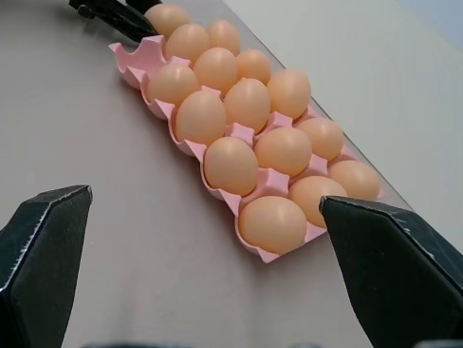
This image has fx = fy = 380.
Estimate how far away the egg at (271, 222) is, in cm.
23.5
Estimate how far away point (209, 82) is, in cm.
31.6
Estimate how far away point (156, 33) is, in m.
0.364
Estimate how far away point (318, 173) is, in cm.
28.8
